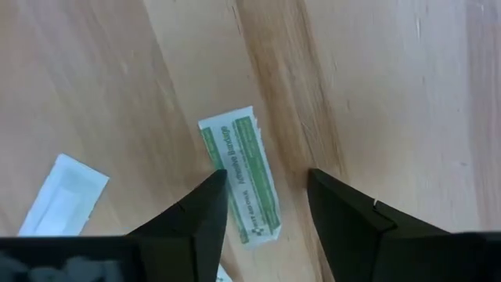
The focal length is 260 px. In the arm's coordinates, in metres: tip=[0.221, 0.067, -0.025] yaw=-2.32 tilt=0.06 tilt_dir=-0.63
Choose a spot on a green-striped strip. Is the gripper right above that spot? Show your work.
Green-striped strip: at (207, 135)
Going straight down, the gripper lands at: (274, 184)
Gap right in the image: about -0.025 m
Gap up in the image: about 0.026 m
Image right, in the arm's axes = (cos(yaw), sin(yaw)) = (cos(-2.32), sin(-2.32)) = (-0.681, -0.732)
Image up, in the arm's axes = (-sin(yaw), cos(yaw)) = (0.732, -0.681)
Move = gap right * image right + gap up * image up = -0.025 * (-0.681, -0.732) + 0.026 * (0.732, -0.681) = (0.036, 0.001) m
New position = tip + move = (0.221, 0.067) + (0.036, 0.001) = (0.257, 0.068) m
Distance to move = sqrt(0.036^2 + 0.001^2) = 0.036 m
Lined up (within 0.02 m)? 0.036 >= 0.02, so no
